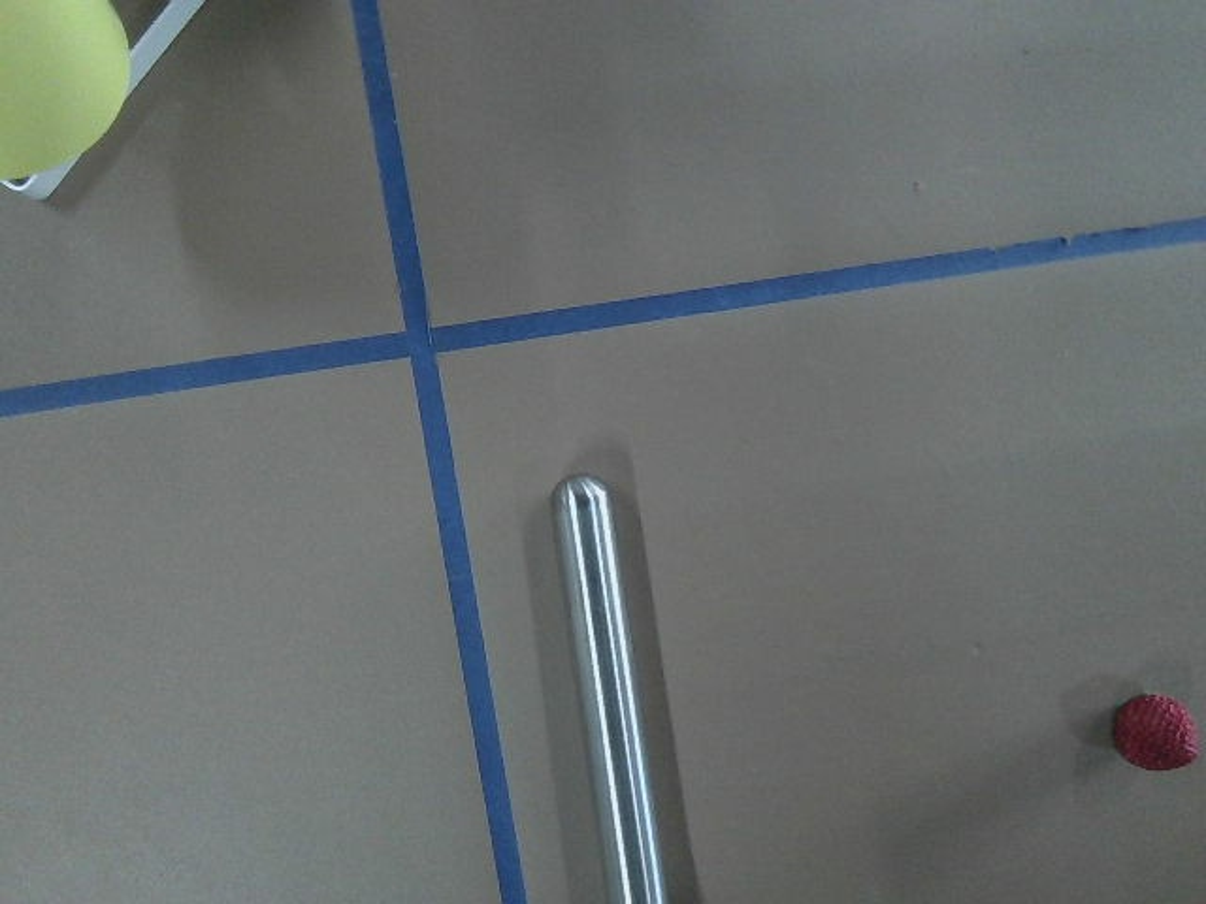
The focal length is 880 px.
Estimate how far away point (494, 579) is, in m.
0.344
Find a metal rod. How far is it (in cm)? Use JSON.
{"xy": [579, 500], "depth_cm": 33.8}
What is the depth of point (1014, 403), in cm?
36.1
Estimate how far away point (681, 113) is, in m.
0.342
